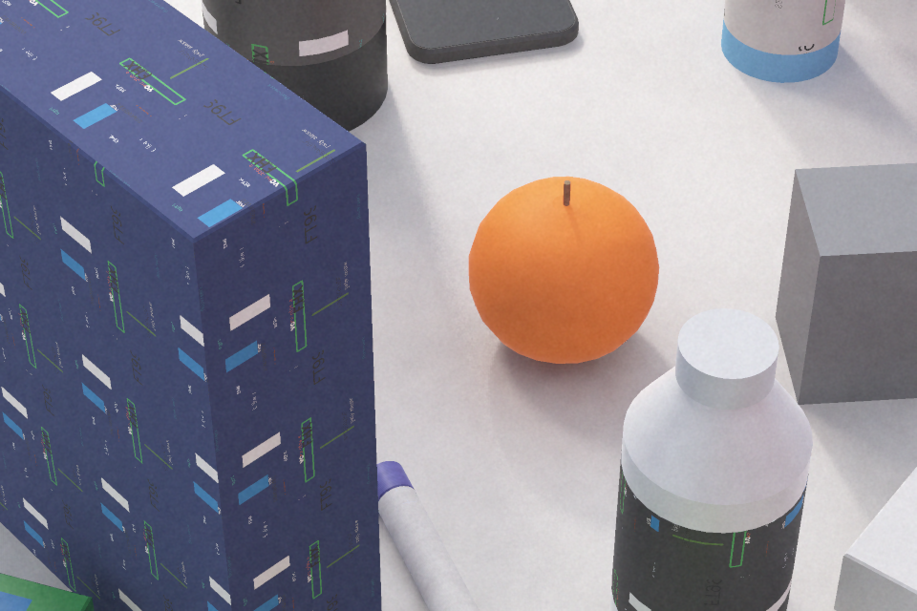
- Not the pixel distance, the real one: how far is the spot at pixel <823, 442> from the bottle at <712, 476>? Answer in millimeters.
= 153
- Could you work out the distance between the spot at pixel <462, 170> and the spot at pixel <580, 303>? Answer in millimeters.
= 142
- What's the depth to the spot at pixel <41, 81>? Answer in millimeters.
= 624
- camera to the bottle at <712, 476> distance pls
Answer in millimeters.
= 689
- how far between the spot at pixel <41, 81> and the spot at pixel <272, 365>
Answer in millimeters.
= 99
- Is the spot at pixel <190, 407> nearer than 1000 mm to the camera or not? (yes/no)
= yes
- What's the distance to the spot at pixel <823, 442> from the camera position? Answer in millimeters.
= 832
